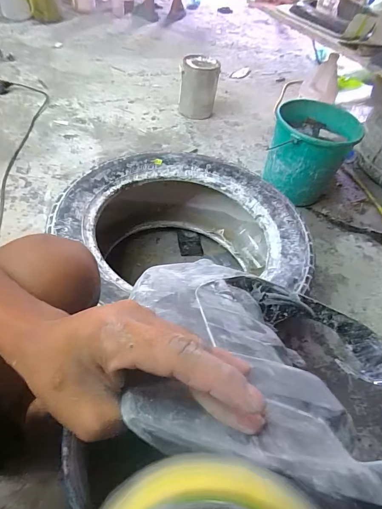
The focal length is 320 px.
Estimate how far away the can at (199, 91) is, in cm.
143.5
